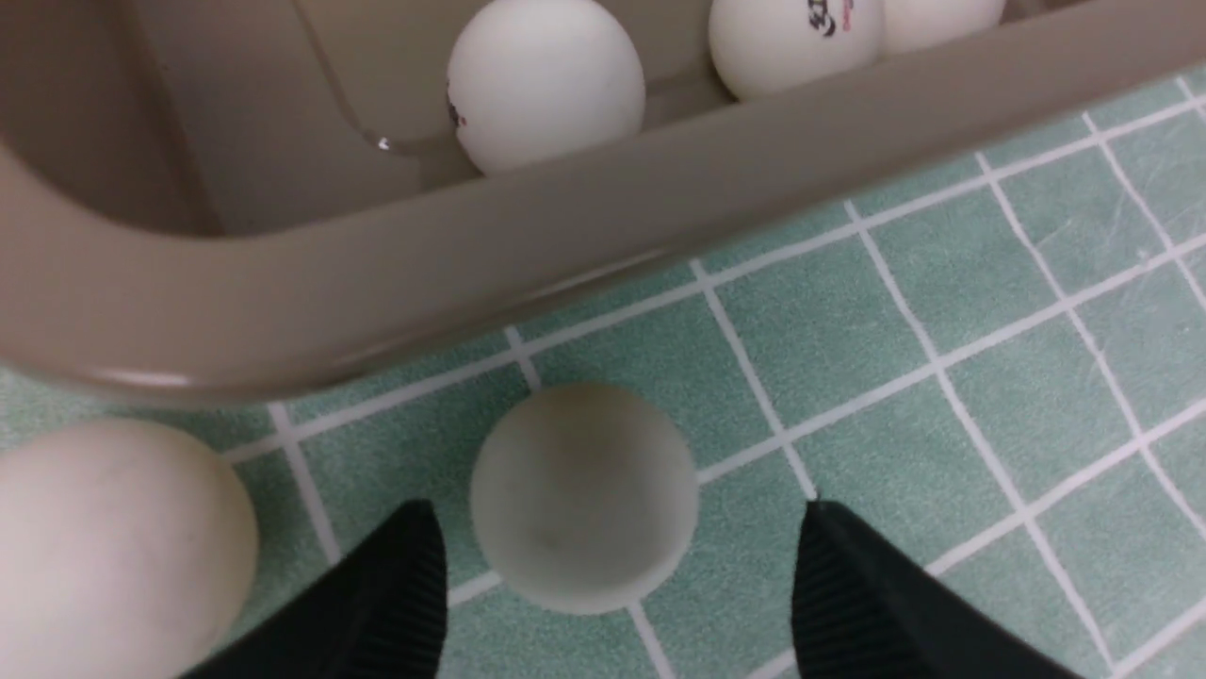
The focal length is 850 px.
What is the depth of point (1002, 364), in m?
0.211
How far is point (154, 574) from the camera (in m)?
0.114
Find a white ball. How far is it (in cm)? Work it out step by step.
Pixel: (546, 76)
Endpoints: (448, 98), (635, 50)
Apparent size = sqrt((635 - 448)^2 + (98 - 50)^2) = 193 px
True size ≈ 3.7 cm
Distance = focal length * true size / apparent size = 850 * 3.7 / 193 = 16.3 cm
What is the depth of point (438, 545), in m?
0.108
